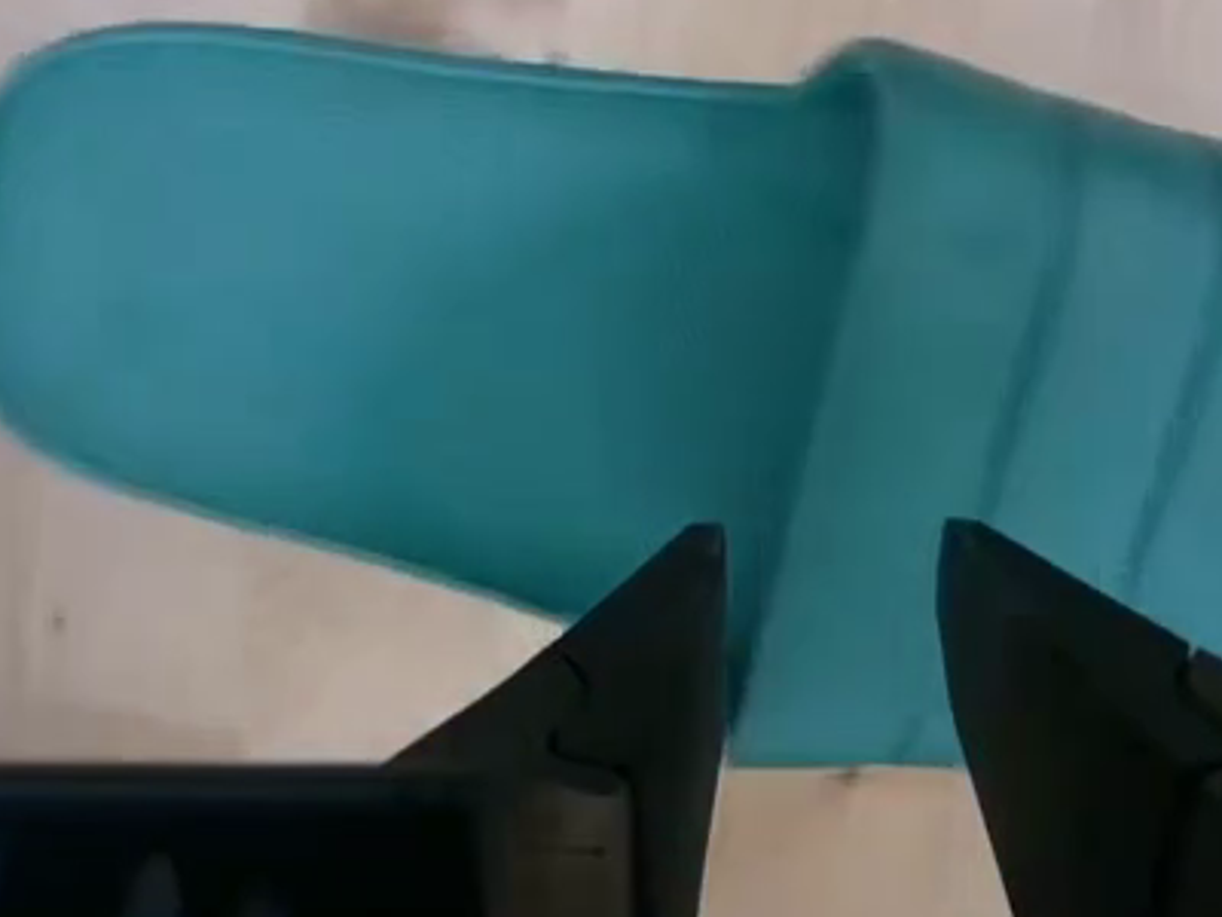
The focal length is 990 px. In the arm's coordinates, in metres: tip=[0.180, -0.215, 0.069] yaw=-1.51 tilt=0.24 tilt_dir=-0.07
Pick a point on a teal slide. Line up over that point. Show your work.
Teal slide: at (459, 316)
Where the gripper would land: (799, 544)
Error right in the picture ~ -0.048 m
Error up in the picture ~ 0.026 m
Picture right, in the arm's axes = (cos(yaw), sin(yaw)) = (cos(-1.51), sin(-1.51)) = (0.061, -0.998)
Picture up, in the arm's axes = (-sin(yaw), cos(yaw)) = (0.998, 0.061)
Move = error right * picture right + error up * picture up = -0.048 * (0.061, -0.998) + 0.026 * (0.998, 0.061) = (0.023, 0.049) m
New position = tip + move = (0.180, -0.215) + (0.023, 0.049) = (0.203, -0.166) m
Distance to move = sqrt(0.023**2 + 0.049**2) = 0.054 m
Lined up before the move (within 0.02 m)? 0.054 >= 0.02, so no
